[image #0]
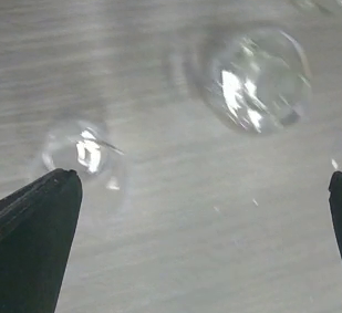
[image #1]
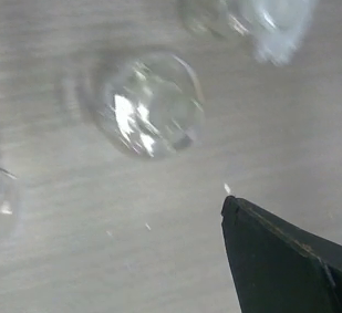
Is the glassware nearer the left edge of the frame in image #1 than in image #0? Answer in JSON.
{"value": "yes"}
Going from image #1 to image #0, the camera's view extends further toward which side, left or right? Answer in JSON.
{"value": "left"}
